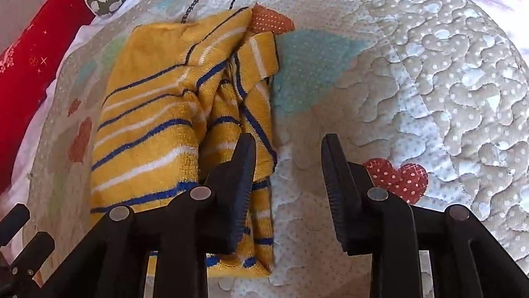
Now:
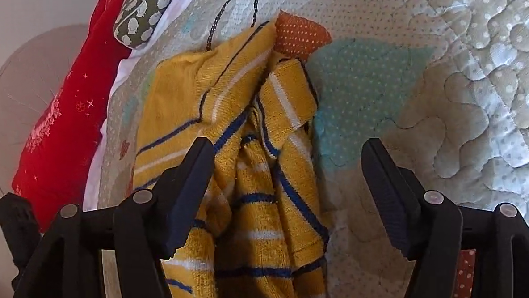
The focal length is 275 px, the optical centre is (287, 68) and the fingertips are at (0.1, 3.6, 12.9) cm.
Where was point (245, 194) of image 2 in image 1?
[219, 117]
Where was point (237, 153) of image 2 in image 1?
[216, 87]
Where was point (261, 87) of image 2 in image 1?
[239, 48]
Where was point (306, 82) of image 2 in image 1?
[274, 49]
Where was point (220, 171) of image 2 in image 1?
[203, 95]
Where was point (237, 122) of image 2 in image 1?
[220, 66]
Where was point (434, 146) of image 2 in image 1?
[360, 101]
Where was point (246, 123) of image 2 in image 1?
[224, 70]
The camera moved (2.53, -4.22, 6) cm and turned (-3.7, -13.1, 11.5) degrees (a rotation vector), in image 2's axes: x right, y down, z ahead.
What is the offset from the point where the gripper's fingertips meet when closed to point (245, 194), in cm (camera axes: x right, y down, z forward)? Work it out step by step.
In image 1: (219, 117)
Lens distortion: too large to triangulate
Estimated depth ~ 13.9 cm
Right of the camera ~ -2.4 cm
Down from the camera ~ 6.9 cm
From the fingertips = (right, down, depth) - fingertips = (-2.4, 6.9, 13.9) - (0.1, 3.6, 12.9) = (-2.5, 3.3, 1.0) cm
Between the fingers? no
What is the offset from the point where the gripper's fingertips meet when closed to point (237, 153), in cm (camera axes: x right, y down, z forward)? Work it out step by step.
In image 1: (216, 87)
Lens distortion: small
Corrected for the turn = (216, 87) rotated by (3.7, 13.1, -11.5) degrees = (283, 76)
Parallax in y = 76 - 153 = -77 px
Pixels from centre = 76 - 68 = 8 px
Depth = (focal length * move down - pixels from centre * move ahead) / parallax = (275 * (-4.22) - 8 * 6) / (-77) = (-1160.5 - 48) / (-77) = -1208.5 / (-77) = 15.7 cm
Right of the camera ~ -3.0 cm
Down from the camera ~ 5.1 cm
From the fingertips = (right, down, depth) - fingertips = (-3.0, 5.1, 15.7) - (0.1, 3.6, 12.9) = (-3.1, 1.5, 2.8) cm
Between the fingers? no
